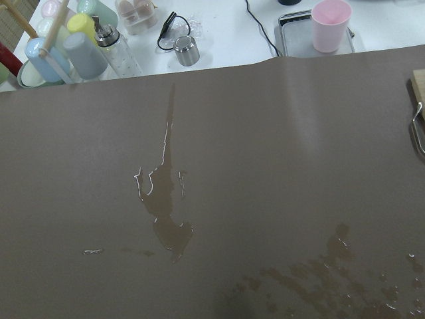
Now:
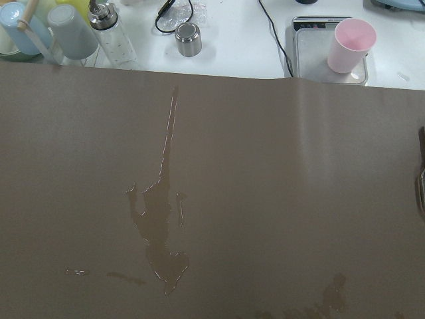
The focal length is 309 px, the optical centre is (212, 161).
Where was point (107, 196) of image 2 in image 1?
[117, 182]
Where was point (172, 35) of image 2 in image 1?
[173, 50]
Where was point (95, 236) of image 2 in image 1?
[108, 218]
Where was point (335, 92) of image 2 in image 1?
[319, 63]
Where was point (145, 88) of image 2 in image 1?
[147, 89]
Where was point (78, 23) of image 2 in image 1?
[87, 46]
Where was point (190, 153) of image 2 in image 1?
[189, 135]
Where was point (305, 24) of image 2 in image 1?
[290, 20]
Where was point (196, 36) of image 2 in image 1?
[191, 45]
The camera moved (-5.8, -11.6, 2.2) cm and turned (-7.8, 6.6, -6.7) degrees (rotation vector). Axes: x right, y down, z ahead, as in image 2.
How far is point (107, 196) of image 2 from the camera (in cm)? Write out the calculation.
In image 1: (117, 182)
Lens distortion: small
Corrected for the turn = (117, 182) rotated by (7.8, -6.6, 6.7) degrees = (77, 126)
Parallax in y = 126 − 196 = -70 px
Pixels from centre = 126 − 161 = -35 px
Depth = (focal length × move down − pixels from centre × move ahead) / parallax = (309 × (-11.6) − (-35) × 2.2) / (-70) = (-3584.4 − (-77)) / (-70) = -3507.4 / (-70) = 50.1 cm
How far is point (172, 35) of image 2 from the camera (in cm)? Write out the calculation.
In image 1: (173, 50)
Lens distortion: small
Corrected for the turn = (173, 50) rotated by (7.8, -6.6, 6.7) degrees = (150, -9)
Parallax in y = -9 − 35 = -44 px
Pixels from centre = -9 − 161 = -170 px
Depth = (focal length × move down − pixels from centre × move ahead) / parallax = (309 × (-11.6) − (-170) × 2.2) / (-44) = (-3584.4 − (-374)) / (-44) = -3210.4 / (-44) = 73.0 cm
